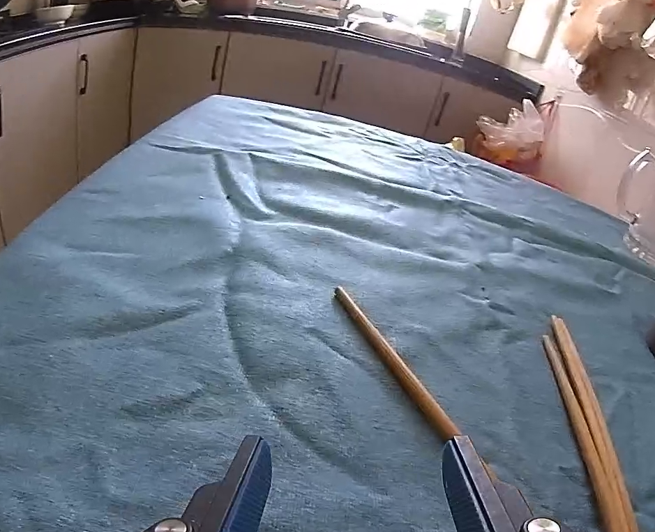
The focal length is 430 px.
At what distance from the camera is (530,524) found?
6.6cm

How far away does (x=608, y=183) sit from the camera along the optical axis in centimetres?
86.2

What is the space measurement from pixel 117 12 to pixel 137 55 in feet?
0.65

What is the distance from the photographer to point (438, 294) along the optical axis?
0.26 meters

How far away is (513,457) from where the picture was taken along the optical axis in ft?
0.56

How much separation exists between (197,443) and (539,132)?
4.301 ft

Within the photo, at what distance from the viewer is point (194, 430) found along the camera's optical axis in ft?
0.49

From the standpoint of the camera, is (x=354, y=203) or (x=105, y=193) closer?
(x=105, y=193)

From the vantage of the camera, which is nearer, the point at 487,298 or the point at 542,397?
the point at 542,397

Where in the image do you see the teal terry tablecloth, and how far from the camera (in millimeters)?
[153, 324], 189 millimeters

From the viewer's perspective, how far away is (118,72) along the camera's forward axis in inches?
50.04

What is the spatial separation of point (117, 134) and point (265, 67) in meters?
0.59

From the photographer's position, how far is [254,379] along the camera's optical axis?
0.18 meters

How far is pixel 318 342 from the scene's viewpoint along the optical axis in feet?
0.67

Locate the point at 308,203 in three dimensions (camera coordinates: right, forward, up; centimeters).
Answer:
(-1.4, 32.0, 4.7)

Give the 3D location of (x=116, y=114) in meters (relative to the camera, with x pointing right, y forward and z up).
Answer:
(-0.760, 1.355, 0.573)

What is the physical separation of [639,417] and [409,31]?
1.63m

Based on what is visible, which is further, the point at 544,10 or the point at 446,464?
the point at 544,10
